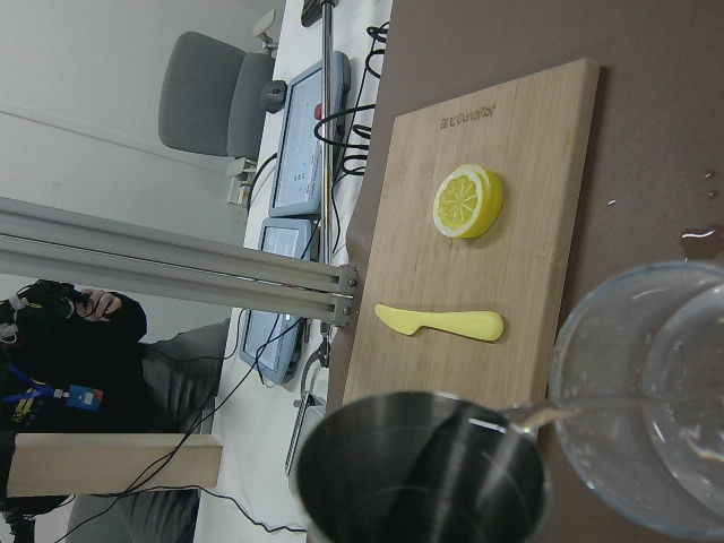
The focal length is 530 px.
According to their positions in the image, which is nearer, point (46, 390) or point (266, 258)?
point (266, 258)

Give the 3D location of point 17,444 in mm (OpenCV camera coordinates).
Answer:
(-657, 323, 997)

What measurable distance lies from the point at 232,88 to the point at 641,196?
1898 millimetres

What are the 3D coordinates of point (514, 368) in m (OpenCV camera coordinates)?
(0.111, 0.069, 0.386)

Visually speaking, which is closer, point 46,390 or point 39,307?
point 39,307

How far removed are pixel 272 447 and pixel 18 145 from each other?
5.987 feet

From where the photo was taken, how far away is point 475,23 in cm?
51.2

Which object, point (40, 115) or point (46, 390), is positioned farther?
point (40, 115)

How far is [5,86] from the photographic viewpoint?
2032mm

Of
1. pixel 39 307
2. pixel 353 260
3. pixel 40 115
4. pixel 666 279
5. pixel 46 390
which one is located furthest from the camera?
pixel 40 115

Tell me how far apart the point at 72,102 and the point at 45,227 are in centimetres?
205.5

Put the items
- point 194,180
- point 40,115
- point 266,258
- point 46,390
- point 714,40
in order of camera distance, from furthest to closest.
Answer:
point 194,180 > point 40,115 > point 46,390 > point 266,258 > point 714,40

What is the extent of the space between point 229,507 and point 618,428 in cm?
108.6

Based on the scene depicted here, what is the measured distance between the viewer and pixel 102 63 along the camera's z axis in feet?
7.252

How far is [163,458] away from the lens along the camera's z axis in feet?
3.623

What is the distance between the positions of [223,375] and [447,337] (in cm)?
91.2

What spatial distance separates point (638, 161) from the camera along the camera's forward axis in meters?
0.349

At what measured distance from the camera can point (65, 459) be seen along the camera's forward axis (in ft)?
3.330

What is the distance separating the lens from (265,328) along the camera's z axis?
39.44 inches

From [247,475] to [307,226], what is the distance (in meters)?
0.508

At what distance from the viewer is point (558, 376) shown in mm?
153

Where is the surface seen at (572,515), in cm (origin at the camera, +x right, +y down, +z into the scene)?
(13.8, 15.8, 34.4)

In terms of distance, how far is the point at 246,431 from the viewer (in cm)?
107.5
